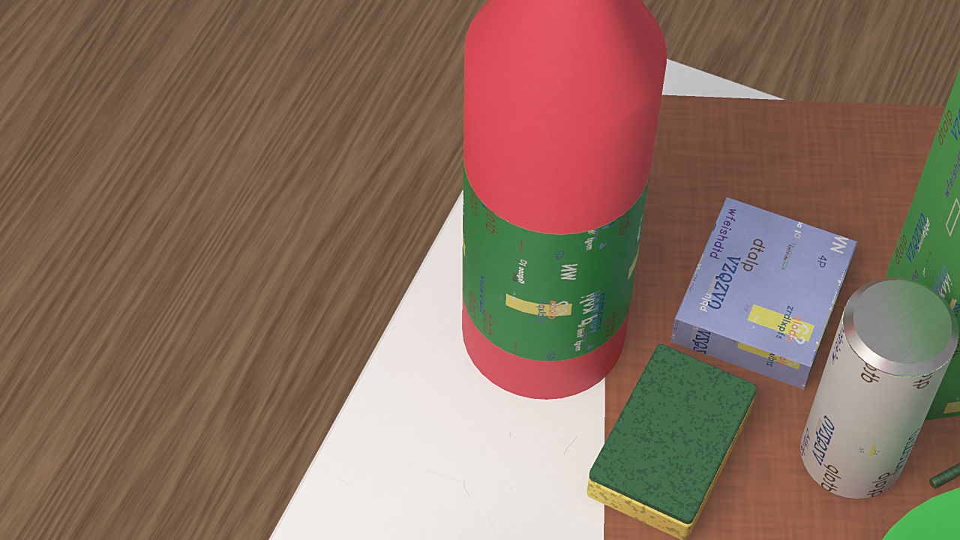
> How far is the box near (763, 292) from where the picture was taken in millimetres?
It's 1000 mm away.
> In terms of distance to the camera, which is greater: the can near (877, 386) or pixel (263, 111)?
It's pixel (263, 111).
> Looking at this photo, what's the depth of the sponge near (671, 441) in millimetres?
It's about 950 mm away.
> Of pixel (592, 76) and pixel (787, 154), which one is farther from the camera?
Pixel (787, 154) lies farther out.
> Depth estimate for pixel (631, 27), please. I need it in millimetres.
That's 789 mm.
> Tell me how far into the scene pixel (450, 226) sits, measured from the camera. I need it in millimetres.
Estimated at 1051 mm.
> Where along the depth axis is pixel (140, 322), counting from the camera in millimetres?
Around 1920 mm.
> I'd like the distance from the camera to pixel (934, 193). I need it in millimetres.
Approximately 894 mm.
